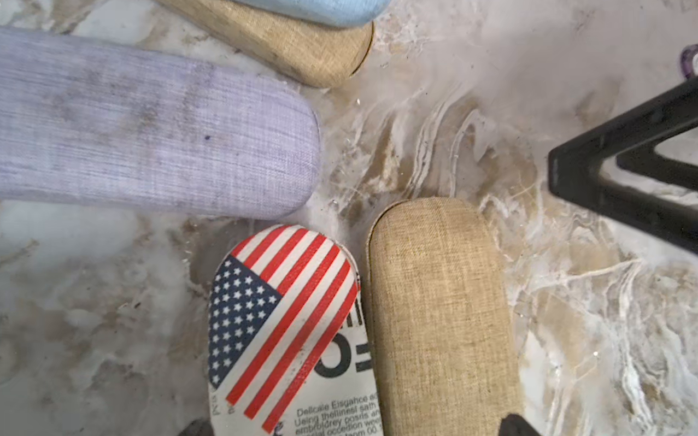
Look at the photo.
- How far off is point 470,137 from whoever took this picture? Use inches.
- About 8.4in.
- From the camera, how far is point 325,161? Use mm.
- About 190mm.
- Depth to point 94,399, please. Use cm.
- About 14.5cm.
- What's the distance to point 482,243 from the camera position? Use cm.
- About 16.2cm.
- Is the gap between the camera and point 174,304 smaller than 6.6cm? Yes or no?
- No.
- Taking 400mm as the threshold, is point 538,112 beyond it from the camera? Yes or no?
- No.
